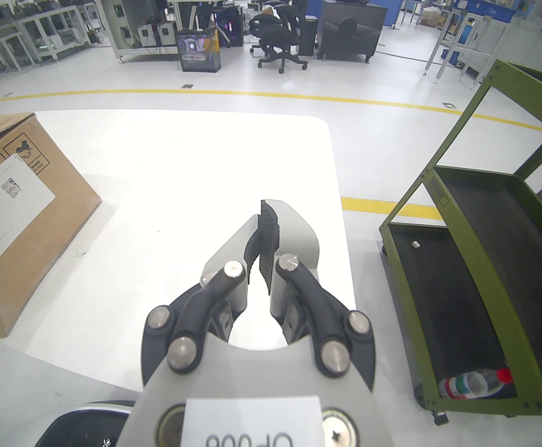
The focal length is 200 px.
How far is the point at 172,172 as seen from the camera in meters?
0.406

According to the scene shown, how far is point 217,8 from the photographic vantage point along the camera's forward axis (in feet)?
8.602

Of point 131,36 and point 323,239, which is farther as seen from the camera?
point 131,36

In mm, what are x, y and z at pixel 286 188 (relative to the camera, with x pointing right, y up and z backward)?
(42, 52, -374)

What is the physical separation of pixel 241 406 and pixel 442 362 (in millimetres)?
916

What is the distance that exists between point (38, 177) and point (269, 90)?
2.337 m

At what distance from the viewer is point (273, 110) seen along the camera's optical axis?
6.164ft

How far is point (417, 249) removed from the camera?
854 millimetres

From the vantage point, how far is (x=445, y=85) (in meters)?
2.374

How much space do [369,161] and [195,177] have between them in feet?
4.609

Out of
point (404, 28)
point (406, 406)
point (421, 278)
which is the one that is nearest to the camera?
point (406, 406)

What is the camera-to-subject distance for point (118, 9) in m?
2.494

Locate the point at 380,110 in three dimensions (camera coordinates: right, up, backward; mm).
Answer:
(1158, 1036, -1894)

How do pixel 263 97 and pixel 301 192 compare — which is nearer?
pixel 301 192

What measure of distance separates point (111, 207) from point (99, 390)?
677mm

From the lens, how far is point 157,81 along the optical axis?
2372mm

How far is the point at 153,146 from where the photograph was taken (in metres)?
0.462

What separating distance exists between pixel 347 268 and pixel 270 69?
9.750 feet

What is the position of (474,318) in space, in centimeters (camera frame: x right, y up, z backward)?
(79.1, -37.9, -67.3)

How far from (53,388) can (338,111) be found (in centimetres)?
247.3

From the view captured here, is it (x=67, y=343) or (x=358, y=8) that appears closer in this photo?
(x=67, y=343)

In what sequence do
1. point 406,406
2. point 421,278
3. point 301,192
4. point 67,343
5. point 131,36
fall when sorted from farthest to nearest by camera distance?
point 131,36 > point 421,278 > point 406,406 > point 301,192 > point 67,343

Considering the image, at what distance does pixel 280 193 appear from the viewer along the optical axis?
0.367 metres
